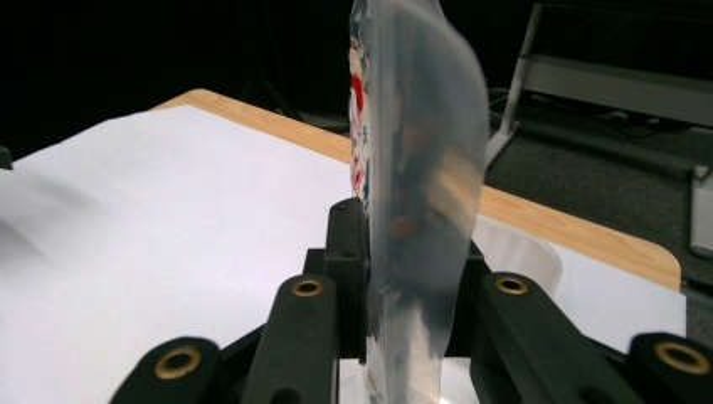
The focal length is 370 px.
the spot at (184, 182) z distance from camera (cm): 46.6
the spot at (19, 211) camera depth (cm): 43.4
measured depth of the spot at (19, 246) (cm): 39.2
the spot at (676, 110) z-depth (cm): 131.6
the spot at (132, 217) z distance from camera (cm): 42.2
